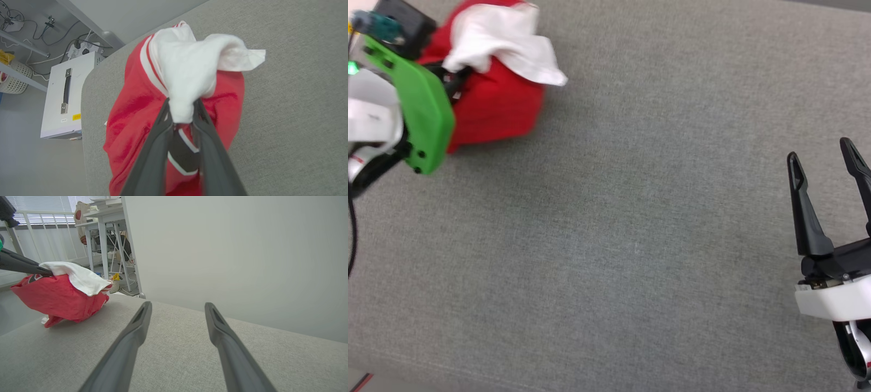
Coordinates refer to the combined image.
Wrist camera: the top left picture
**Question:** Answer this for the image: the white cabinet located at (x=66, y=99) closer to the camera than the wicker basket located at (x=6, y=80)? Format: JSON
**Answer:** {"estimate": true}

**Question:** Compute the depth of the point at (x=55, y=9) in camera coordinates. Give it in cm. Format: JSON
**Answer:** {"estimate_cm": 119}

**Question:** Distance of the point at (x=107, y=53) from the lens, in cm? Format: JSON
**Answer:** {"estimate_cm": 85}

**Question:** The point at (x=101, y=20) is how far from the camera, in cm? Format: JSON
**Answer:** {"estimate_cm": 50}

